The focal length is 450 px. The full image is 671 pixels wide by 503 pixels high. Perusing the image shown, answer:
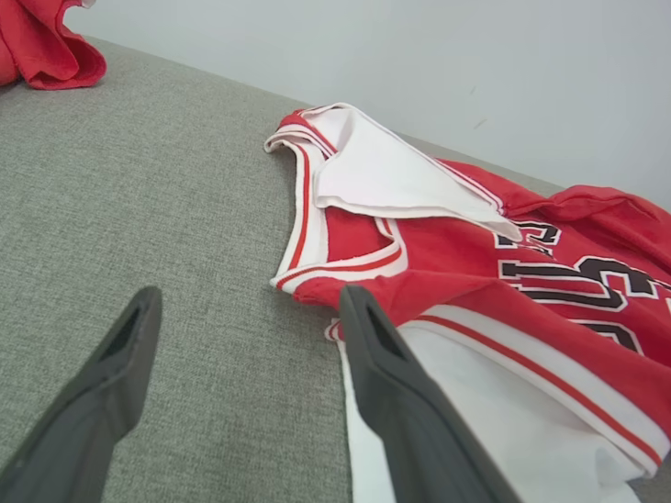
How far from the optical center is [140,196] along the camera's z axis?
20.8cm

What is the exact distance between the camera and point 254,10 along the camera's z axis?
52.2 cm

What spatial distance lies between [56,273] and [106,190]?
0.057 meters

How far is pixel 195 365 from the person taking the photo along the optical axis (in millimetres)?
159

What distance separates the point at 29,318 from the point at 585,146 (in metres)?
0.697

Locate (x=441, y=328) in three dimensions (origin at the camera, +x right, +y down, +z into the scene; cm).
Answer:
(4.3, 3.3, 20.2)

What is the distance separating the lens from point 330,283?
0.175 metres

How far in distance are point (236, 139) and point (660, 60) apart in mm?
575

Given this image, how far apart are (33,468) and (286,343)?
0.128m

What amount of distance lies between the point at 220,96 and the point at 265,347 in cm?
23.5

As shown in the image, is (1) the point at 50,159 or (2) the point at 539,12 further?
(2) the point at 539,12

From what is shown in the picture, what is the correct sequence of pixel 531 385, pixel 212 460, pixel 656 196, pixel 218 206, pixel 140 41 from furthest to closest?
1. pixel 656 196
2. pixel 140 41
3. pixel 218 206
4. pixel 531 385
5. pixel 212 460

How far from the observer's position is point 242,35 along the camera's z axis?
0.536 metres

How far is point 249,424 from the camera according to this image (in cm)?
15.4

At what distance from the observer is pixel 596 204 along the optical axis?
35.8cm

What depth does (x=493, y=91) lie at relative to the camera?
1.997 feet

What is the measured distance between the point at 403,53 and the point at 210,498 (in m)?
0.553

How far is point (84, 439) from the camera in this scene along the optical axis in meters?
0.063

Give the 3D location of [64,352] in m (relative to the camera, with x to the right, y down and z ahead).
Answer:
(-0.094, 0.036, 0.142)

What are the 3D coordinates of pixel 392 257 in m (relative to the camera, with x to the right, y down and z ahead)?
(0.026, 0.003, 0.229)

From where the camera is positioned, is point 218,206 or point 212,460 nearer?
point 212,460

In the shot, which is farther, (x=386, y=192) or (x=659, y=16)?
(x=659, y=16)

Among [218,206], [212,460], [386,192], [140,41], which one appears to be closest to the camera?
[212,460]
